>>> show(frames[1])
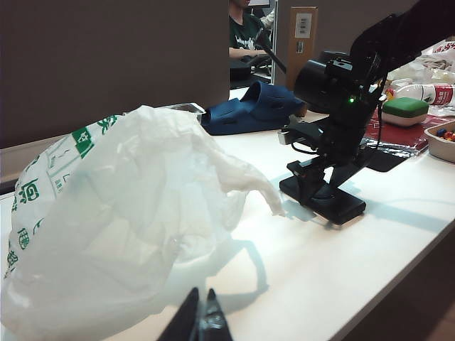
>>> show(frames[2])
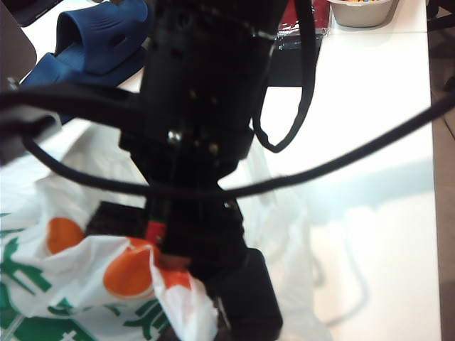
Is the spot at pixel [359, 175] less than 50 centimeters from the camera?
Yes
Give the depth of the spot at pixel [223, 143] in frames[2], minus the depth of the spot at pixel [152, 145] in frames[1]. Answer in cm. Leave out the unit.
-13.6
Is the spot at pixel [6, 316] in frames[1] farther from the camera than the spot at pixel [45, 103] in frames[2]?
Yes
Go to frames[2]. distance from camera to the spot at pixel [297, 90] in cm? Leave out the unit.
47.0
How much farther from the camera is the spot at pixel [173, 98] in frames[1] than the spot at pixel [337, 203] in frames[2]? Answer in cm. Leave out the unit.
54.7
